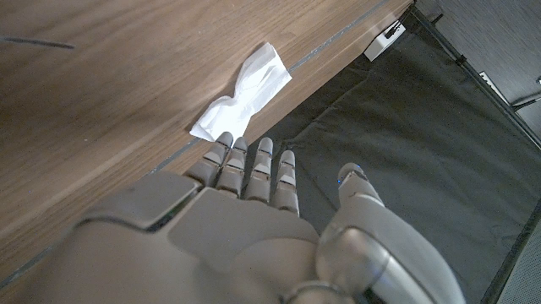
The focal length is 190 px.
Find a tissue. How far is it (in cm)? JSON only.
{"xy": [246, 84], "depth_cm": 22.4}
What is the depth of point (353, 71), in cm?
67.6
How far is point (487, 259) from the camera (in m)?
0.600
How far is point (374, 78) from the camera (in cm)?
68.1
